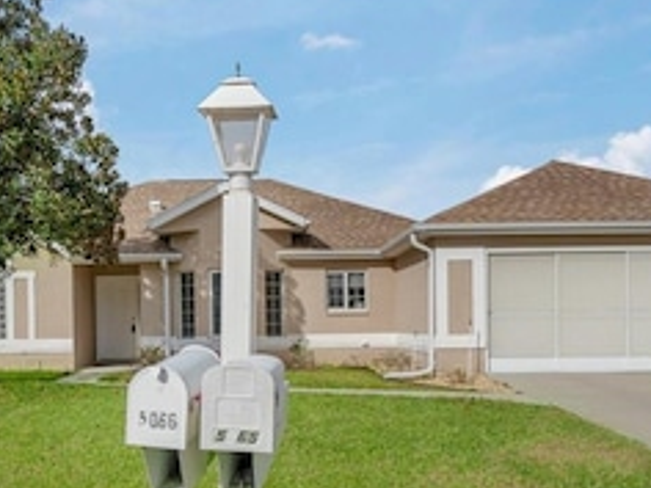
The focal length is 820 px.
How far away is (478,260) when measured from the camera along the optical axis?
1632cm

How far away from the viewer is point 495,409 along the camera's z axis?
35.2 ft

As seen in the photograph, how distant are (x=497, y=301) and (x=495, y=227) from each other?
1.52m

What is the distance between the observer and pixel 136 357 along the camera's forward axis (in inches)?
785

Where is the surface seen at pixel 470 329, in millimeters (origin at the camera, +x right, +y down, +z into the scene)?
(2905, 1746, 16084)

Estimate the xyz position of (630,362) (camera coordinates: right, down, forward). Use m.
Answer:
(6.21, 2.44, 16.11)

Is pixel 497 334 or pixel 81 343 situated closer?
pixel 497 334

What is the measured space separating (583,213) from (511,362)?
11.0 ft

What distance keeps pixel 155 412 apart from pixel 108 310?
17.9m

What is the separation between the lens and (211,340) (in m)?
18.6

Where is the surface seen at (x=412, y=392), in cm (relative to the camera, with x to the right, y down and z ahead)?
(140, 241, 1284)

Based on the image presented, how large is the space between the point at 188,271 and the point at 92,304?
2933 mm

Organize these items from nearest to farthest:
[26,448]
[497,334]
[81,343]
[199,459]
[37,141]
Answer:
[199,459]
[26,448]
[37,141]
[497,334]
[81,343]

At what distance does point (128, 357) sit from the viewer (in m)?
20.4

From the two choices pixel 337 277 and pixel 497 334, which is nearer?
pixel 497 334

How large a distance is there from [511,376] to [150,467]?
44.4 feet

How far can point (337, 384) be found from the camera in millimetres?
14559

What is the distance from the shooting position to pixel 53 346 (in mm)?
18948

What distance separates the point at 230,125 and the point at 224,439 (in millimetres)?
1383

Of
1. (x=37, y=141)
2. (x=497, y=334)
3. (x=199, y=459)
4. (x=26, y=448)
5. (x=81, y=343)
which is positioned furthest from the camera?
(x=81, y=343)

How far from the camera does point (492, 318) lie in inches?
643

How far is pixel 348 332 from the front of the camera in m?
19.2

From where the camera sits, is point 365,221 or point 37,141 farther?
point 365,221
